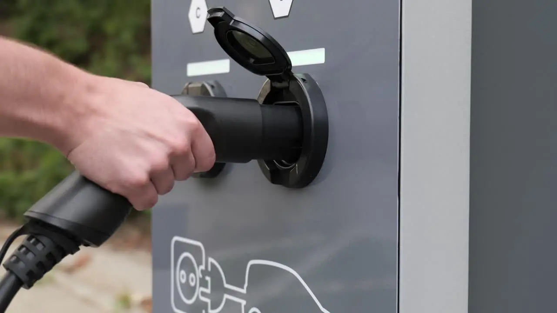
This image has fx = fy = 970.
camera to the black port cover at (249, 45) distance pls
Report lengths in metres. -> 0.768
